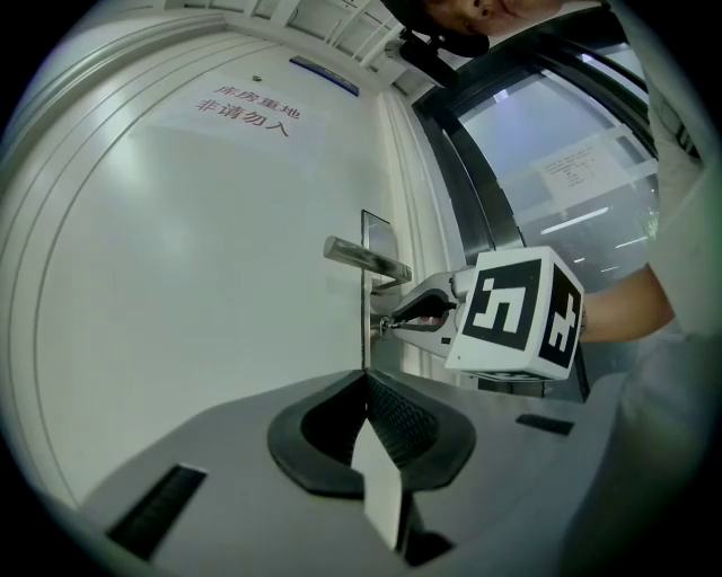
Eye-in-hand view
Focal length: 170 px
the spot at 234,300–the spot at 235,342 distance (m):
0.04
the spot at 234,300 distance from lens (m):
0.15
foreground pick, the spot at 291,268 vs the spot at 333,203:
spot at 291,268
